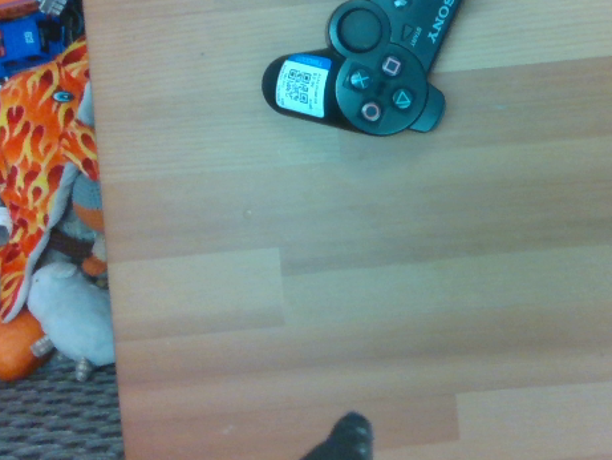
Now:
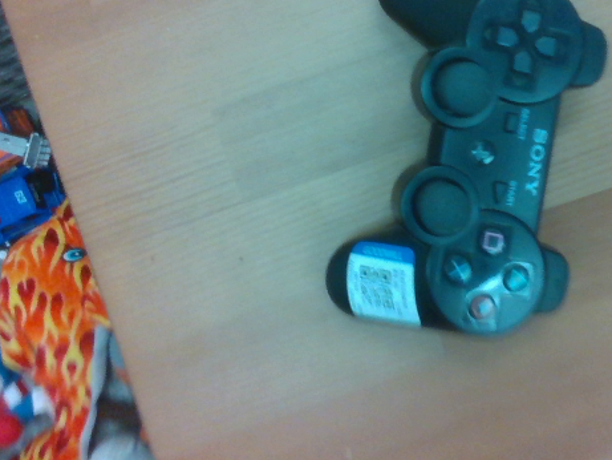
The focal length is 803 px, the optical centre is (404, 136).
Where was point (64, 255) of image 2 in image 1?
[54, 95]
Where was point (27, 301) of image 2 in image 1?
[12, 125]
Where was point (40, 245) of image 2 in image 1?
[36, 80]
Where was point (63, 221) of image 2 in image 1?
[60, 66]
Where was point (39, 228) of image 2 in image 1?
[38, 67]
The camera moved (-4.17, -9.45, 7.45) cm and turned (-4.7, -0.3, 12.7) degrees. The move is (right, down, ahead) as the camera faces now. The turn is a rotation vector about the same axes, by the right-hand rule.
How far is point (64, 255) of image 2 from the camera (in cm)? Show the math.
In image 1: (54, 95)
Lens distortion: small
Corrected for the turn = (54, 95) rotated by (4.7, 0.3, -12.7) degrees = (50, 107)
Shift in y = 107 - 255 = -148 px
Pixels from centre = 107 - 136 = -29 px
Depth = (focal length · move down - pixels from centre · move ahead) / shift = (803 · (-9.45) - (-29) · 7.45) / (-148) = (-7588.35 - (-216.05)) / (-148) = -7372.3 / (-148) = 49.8 cm
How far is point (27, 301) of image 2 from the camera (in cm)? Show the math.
In image 1: (12, 125)
Lens distortion: small
Corrected for the turn = (12, 125) rotated by (4.7, 0.3, -12.7) degrees = (17, 146)
Shift in y = 146 - 301 = -155 px
Pixels from centre = 146 - 136 = 10 px
Depth = (focal length · move down - pixels from centre · move ahead) / shift = (803 · (-9.45) - 10 · 7.45) / (-155) = (-7588.35 - 74.5) / (-155) = -7662.85 / (-155) = 49.4 cm
